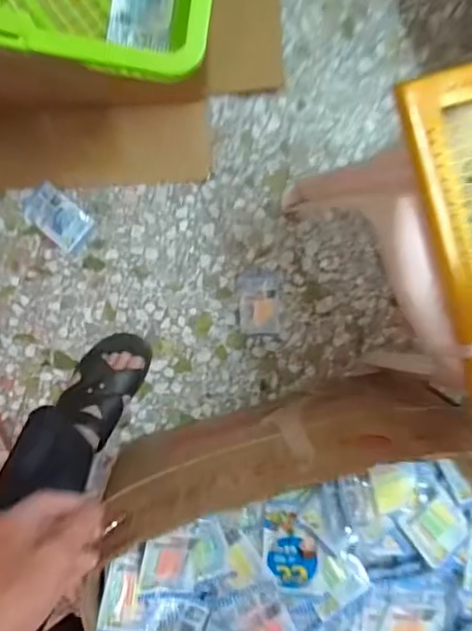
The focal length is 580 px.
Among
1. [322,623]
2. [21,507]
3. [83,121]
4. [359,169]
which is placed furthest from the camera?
[83,121]

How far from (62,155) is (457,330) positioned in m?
0.69

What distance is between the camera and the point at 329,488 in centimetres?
62.4

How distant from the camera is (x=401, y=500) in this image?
632 mm

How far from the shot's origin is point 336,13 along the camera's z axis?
94.1cm

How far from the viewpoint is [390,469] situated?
627 mm

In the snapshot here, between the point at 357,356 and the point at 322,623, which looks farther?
the point at 357,356

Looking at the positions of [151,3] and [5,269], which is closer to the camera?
[151,3]

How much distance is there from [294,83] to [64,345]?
0.58 metres

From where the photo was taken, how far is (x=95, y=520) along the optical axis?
47.8 centimetres

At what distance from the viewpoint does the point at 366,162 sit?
2.490ft

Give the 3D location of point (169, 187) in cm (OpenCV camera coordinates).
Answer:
(-11.0, -21.3, 96.0)

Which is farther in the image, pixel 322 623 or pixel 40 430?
pixel 40 430

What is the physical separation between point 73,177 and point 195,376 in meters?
0.39

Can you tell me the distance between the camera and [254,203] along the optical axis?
3.172 ft

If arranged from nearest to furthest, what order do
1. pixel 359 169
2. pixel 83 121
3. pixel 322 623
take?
pixel 322 623, pixel 359 169, pixel 83 121

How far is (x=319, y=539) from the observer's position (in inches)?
24.95

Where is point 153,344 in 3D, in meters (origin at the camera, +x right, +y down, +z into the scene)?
(-0.139, 0.049, 0.987)

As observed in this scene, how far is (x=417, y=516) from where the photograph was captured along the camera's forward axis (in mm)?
650

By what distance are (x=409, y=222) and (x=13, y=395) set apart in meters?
0.74

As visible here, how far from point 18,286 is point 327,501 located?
62.3 centimetres

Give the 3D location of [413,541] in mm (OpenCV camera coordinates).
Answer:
(202, 256, 651)

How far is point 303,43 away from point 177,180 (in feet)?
1.01
